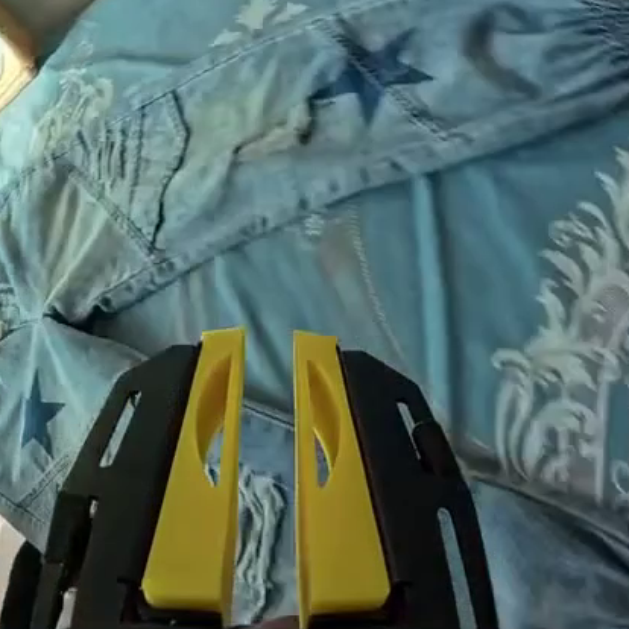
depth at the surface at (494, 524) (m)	0.26
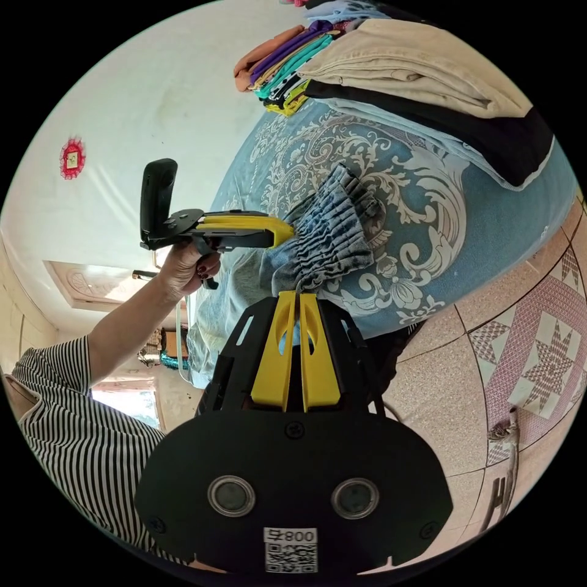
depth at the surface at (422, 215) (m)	0.12
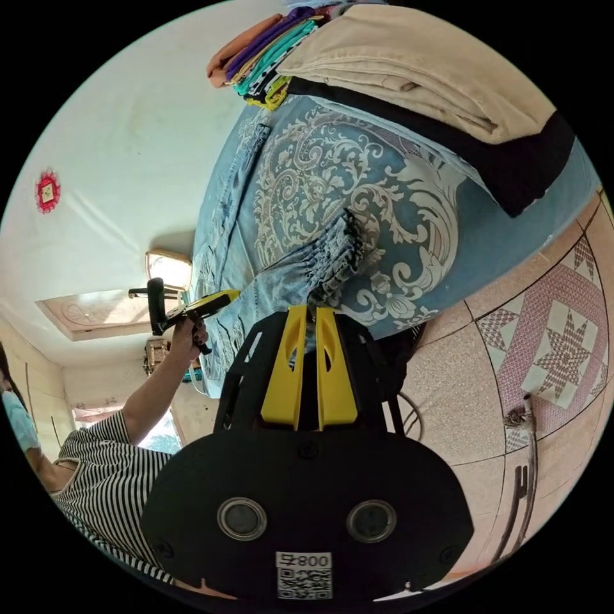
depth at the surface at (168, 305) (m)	1.65
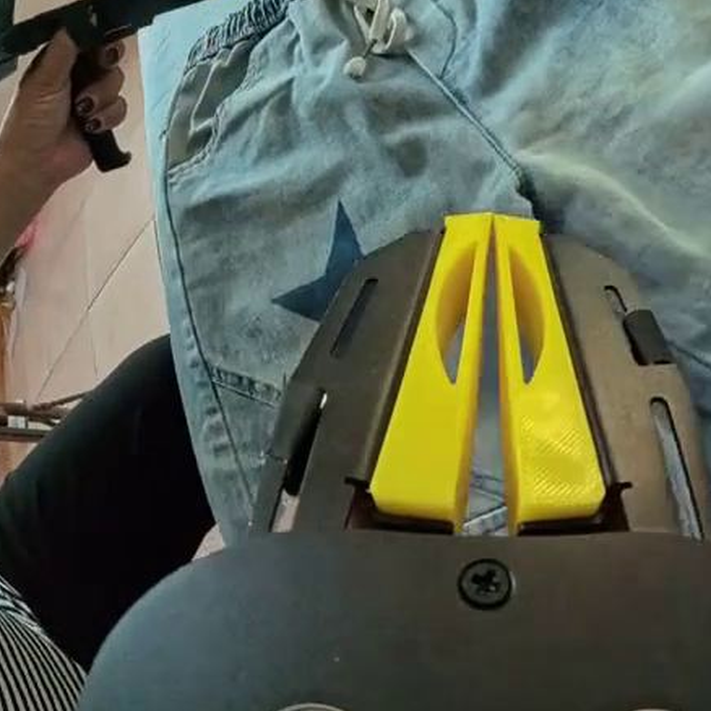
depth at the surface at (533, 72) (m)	0.21
